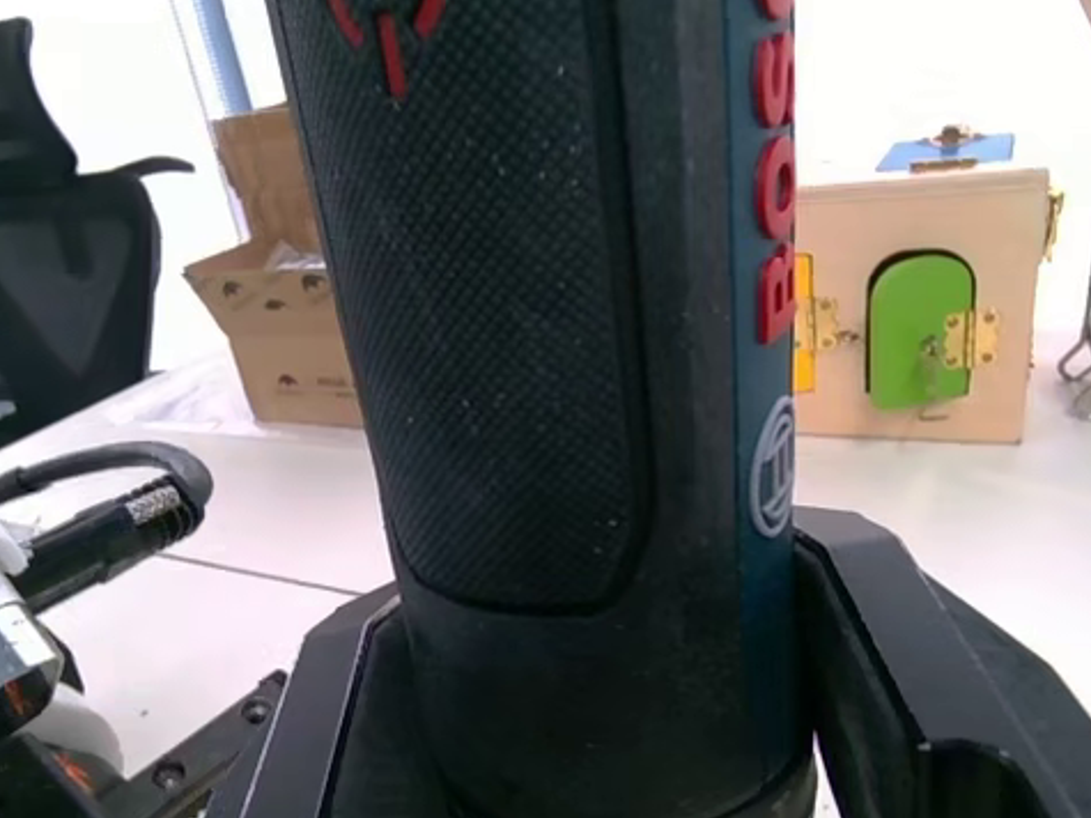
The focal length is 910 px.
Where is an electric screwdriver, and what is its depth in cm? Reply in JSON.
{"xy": [552, 164], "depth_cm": 5.6}
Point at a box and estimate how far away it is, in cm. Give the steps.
Location: (915, 263)
Opposite edges: (920, 438), (929, 173)
Size in pixels = √((929 − 920)² + (438 − 173)²) = 265 px
Actual size ≈ 12.2 cm
Distance from the camera = focal length × actual size / size in pixels = 910 × 12.2 / 265 = 41.9 cm
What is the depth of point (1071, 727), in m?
0.061
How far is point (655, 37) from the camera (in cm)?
5.4
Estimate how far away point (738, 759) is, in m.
0.076
